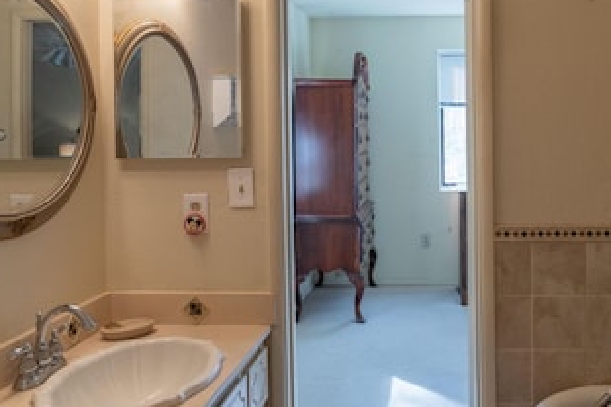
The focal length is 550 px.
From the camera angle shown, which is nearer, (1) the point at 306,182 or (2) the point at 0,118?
(2) the point at 0,118

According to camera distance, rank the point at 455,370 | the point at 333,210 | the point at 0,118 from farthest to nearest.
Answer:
the point at 333,210 → the point at 455,370 → the point at 0,118

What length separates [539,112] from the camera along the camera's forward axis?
1573 millimetres

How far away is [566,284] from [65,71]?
63.5 inches

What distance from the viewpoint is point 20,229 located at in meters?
1.55

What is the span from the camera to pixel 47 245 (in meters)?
1.68

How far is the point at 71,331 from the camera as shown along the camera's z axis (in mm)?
1748

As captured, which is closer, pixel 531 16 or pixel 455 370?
pixel 531 16

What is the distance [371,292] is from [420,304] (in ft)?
1.59

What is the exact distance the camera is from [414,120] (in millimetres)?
4507

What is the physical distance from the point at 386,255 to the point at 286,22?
10.4 feet

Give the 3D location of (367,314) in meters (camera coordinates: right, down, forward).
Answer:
(0.48, 0.80, 4.12)

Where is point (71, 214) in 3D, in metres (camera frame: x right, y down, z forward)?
(-0.67, 0.02, 1.76)

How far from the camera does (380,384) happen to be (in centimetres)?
304

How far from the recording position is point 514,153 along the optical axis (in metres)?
1.61

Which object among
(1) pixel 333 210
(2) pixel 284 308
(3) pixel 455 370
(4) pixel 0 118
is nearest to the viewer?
(4) pixel 0 118

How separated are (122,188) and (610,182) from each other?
1.55m

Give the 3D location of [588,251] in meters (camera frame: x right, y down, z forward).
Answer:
(0.87, 0.15, 1.59)

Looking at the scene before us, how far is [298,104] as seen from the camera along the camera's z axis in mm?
3761

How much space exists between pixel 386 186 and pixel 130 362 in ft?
10.5

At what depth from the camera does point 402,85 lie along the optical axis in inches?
176

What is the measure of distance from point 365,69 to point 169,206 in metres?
2.54
